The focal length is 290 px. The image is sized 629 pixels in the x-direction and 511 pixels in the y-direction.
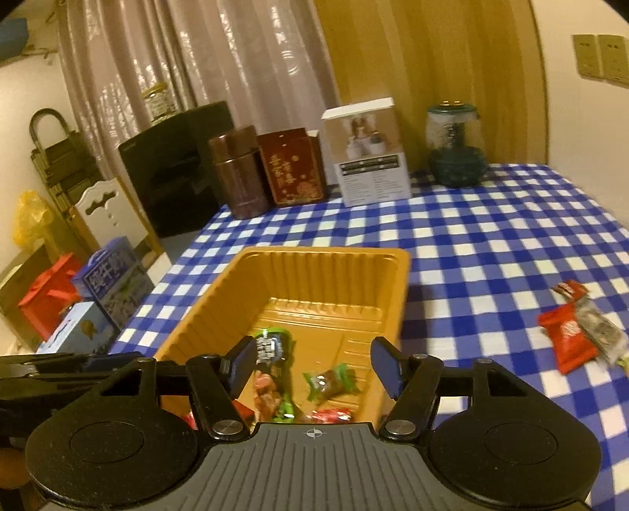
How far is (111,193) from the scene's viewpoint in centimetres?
119.4

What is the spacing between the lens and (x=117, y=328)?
75.8 cm

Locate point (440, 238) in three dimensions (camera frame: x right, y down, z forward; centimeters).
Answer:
(18.9, -5.0, 40.7)

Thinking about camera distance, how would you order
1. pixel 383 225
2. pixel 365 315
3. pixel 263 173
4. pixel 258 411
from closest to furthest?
pixel 258 411
pixel 365 315
pixel 383 225
pixel 263 173

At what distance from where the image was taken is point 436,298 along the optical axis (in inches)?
12.47

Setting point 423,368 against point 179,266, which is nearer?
point 423,368

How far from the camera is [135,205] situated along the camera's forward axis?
4.380 ft

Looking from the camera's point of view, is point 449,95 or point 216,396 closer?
point 216,396

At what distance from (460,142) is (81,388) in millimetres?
620

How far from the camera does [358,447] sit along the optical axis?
51 millimetres

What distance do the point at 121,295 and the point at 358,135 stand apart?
0.820 metres

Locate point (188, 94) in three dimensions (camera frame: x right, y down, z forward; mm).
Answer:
(-685, -977, 1297)

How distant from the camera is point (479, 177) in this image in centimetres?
50.2

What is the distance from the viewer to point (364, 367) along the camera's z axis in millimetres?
274

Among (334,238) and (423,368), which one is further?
(334,238)

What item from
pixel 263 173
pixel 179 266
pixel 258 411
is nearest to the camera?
pixel 258 411

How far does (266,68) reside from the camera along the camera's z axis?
1.233 metres

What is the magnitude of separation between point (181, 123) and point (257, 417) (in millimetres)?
785

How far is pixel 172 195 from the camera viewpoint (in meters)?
0.848

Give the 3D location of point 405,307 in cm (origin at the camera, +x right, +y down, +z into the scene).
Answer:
(10.5, 4.0, 32.0)

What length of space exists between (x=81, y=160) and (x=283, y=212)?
2058 mm

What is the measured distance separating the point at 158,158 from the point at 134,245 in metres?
0.734

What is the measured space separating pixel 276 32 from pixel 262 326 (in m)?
1.459
